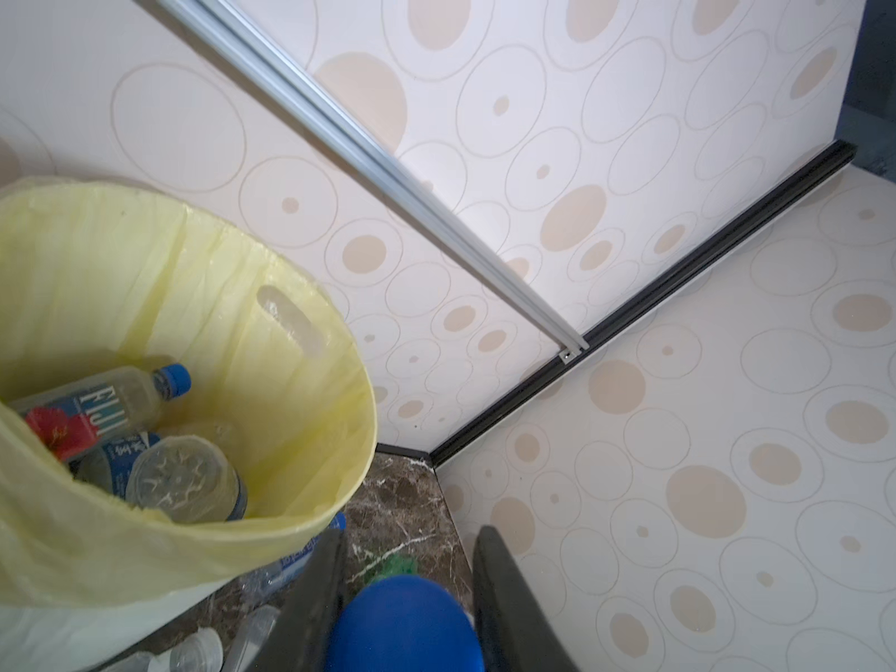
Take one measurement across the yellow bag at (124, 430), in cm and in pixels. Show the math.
True size ≈ 24.6 cm
Opposite edges: (124, 187), (124, 602)
Size in pixels = 602 − 187 = 415 px
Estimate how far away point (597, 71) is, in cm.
41.4
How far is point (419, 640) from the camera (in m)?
0.070
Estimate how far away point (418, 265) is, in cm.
53.4
